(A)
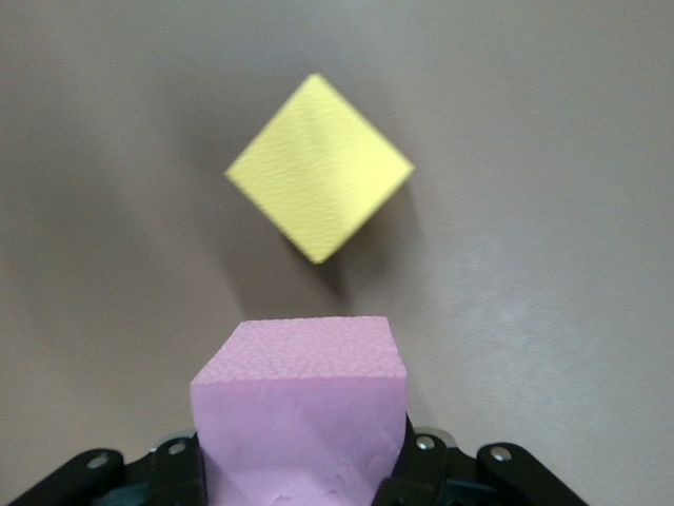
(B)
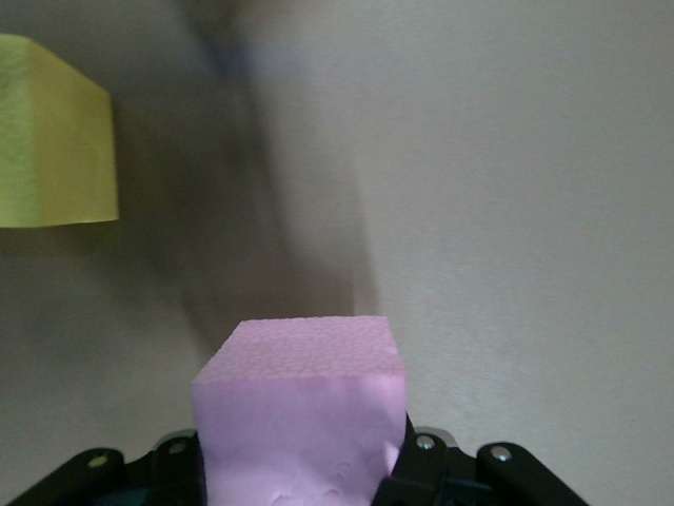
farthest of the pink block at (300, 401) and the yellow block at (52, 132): The yellow block
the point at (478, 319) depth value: 20.0 cm
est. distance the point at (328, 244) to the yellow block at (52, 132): 11.5 cm
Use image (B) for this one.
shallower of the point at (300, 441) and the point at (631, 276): The point at (300, 441)
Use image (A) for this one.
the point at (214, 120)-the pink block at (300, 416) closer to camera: The pink block at (300, 416)
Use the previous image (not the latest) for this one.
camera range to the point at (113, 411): 28.1 cm
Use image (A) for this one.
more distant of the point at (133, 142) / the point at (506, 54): The point at (133, 142)
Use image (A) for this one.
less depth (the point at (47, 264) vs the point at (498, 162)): The point at (498, 162)
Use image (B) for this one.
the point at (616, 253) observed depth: 19.7 cm
